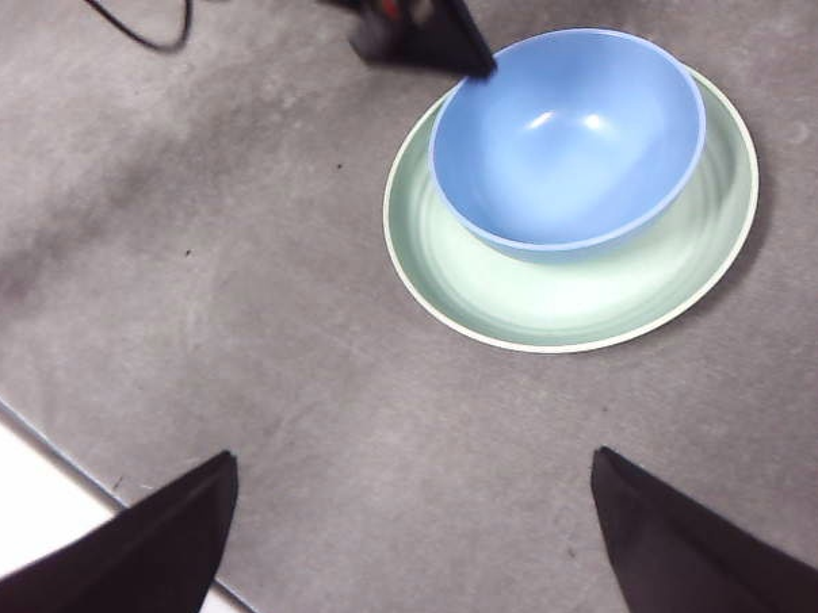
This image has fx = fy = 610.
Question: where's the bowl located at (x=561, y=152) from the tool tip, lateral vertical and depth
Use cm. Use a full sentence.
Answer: In the tool frame, the bowl is offset from the fingertips by 8.9 cm right, 3.5 cm up and 27.9 cm forward.

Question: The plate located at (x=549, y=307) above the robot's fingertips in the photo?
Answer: Yes.

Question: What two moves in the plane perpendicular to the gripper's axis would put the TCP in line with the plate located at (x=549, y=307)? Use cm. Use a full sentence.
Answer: The in-plane displacement from the gripper axis to the plate located at (x=549, y=307) amounts to 7.3 cm right and 4.0 cm down.

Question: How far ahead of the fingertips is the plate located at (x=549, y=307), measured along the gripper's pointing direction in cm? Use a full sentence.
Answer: The gripper's remaining advance to be level with the plate is 20.9 cm.

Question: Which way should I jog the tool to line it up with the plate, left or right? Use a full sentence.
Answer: The plate is positioned to the gripper's right.

